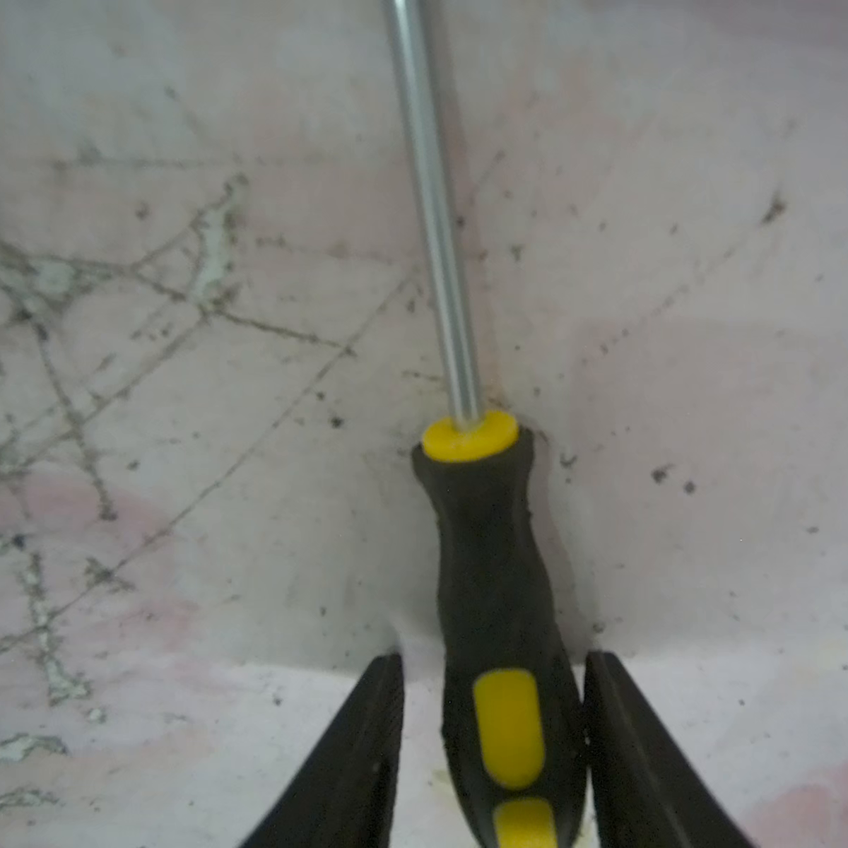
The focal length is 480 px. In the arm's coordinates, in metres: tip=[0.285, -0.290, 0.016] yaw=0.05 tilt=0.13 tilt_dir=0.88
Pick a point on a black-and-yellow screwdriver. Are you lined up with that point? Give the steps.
Black-and-yellow screwdriver: at (487, 557)
Spot straight below the gripper: (495, 684)
Error right in the picture ≈ -0.002 m
Error up in the picture ≈ 0.035 m
Picture right, in the arm's axes = (cos(yaw), sin(yaw)) = (cos(0.05), sin(0.05)) = (0.999, 0.050)
Picture up, in the arm's axes = (-sin(yaw), cos(yaw)) = (-0.050, 0.999)
Move = error right · picture right + error up · picture up = -0.002 · (0.999, 0.050) + 0.035 · (-0.050, 0.999) = (-0.004, 0.035) m
Goal = tip + move = (0.285, -0.290) + (-0.004, 0.035) = (0.281, -0.255) m
Distance to move = √((-0.004)² + 0.035²) = 0.035 m
Lined up (within 0.02 m)? 0.035 ≥ 0.02, so no
